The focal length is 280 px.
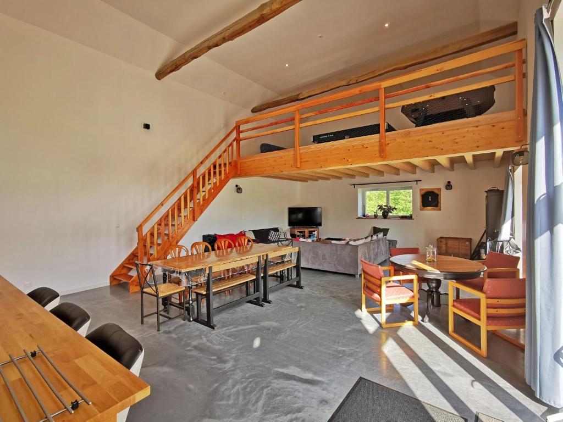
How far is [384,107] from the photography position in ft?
14.4

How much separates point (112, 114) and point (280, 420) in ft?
20.6

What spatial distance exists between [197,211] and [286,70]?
4.49 metres

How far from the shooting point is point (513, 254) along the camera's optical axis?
14.8ft

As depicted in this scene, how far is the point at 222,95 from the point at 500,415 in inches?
330

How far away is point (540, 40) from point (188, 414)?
149 inches

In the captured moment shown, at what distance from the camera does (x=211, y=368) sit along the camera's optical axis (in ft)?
8.77

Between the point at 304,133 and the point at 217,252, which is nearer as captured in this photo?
the point at 217,252

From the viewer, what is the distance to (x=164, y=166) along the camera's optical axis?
6.83 metres

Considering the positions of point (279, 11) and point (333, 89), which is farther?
point (333, 89)

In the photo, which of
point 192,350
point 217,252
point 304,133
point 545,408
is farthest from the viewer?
point 304,133

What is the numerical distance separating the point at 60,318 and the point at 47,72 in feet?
16.9

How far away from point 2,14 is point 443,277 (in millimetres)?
7592

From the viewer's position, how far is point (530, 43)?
3.35m

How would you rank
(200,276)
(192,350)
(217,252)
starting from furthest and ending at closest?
(217,252) > (200,276) > (192,350)

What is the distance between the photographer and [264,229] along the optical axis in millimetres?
9266

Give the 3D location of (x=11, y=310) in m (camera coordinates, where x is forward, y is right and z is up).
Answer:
(1.74, -1.66, -0.61)

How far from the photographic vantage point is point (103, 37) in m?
5.38

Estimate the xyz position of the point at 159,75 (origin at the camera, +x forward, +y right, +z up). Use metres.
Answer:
(6.42, -2.79, 3.09)

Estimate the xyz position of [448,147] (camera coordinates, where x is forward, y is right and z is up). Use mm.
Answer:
(3971, 2365, 897)

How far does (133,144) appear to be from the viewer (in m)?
6.25

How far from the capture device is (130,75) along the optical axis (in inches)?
240

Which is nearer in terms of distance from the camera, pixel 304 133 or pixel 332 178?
pixel 332 178
